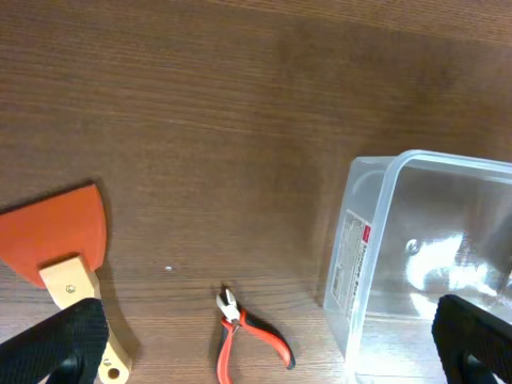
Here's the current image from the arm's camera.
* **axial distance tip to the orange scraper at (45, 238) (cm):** 17.2
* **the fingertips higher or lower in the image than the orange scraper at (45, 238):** lower
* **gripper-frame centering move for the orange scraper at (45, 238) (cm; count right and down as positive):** (-19.1, 9.0)
